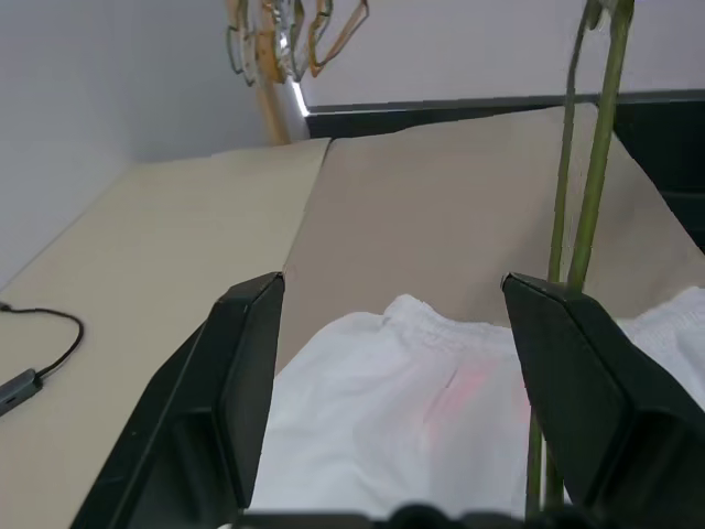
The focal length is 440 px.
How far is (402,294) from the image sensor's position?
41.0cm

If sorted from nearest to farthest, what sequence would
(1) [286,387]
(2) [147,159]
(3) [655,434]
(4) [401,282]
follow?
(3) [655,434], (1) [286,387], (4) [401,282], (2) [147,159]

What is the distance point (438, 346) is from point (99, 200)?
2.141ft

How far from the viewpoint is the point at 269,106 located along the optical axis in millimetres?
721

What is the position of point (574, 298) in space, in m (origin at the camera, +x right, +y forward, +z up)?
(0.042, 0.081, -0.006)

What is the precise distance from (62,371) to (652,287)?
0.546 metres

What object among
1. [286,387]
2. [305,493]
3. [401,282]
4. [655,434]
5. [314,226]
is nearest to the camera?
[655,434]

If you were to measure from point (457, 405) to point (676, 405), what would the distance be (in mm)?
261

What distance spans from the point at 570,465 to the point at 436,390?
0.251m

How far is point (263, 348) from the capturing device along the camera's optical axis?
82mm

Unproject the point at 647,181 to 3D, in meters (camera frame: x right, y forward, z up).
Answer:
(0.312, 0.455, 0.089)

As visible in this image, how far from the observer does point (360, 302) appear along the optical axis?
41.2 centimetres

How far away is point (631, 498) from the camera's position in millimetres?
66

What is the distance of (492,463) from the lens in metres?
0.271

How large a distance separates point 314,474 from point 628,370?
10.44 inches

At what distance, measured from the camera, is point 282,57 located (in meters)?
0.583

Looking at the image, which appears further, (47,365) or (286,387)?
(47,365)

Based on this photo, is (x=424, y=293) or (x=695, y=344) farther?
(x=424, y=293)

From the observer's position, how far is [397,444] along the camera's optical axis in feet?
0.962

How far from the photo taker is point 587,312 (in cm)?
7.6

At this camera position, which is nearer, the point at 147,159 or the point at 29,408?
the point at 29,408

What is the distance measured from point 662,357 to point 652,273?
0.317 feet

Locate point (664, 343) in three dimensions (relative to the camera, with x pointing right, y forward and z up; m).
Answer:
(0.222, 0.305, -0.055)
